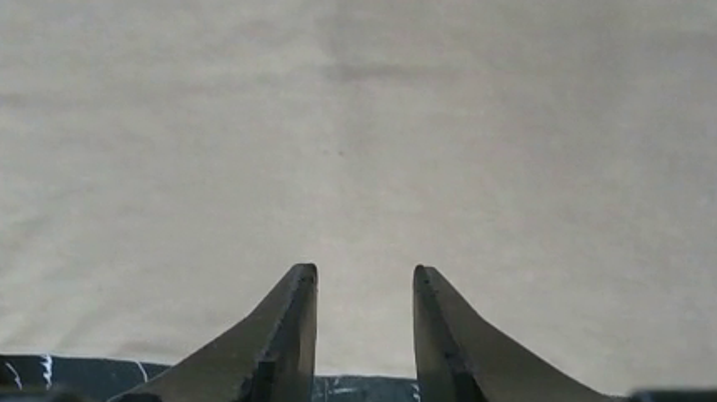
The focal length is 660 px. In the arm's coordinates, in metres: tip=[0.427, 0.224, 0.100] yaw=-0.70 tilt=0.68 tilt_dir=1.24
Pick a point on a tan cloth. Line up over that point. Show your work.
Tan cloth: pixel (554, 47)
Where the gripper would land: (433, 194)
Offset right in the image ≈ 0.038 m
Offset up in the image ≈ 0.050 m
Image right, in the arm's axes = (cos(yaw), sin(yaw)) = (cos(-0.70), sin(-0.70)) = (0.765, -0.644)
Image up, in the arm's axes = (-sin(yaw), cos(yaw)) = (0.644, 0.765)
Move = offset right × image right + offset up × image up = 0.038 × (0.765, -0.644) + 0.050 × (0.644, 0.765) = (0.061, 0.014) m
New position = tip + move = (0.427, 0.224) + (0.061, 0.014) = (0.488, 0.238) m
Distance to move = √(0.061² + 0.014²) = 0.063 m
Already lined up (within 0.02 m)? 0.063 ≥ 0.02, so no
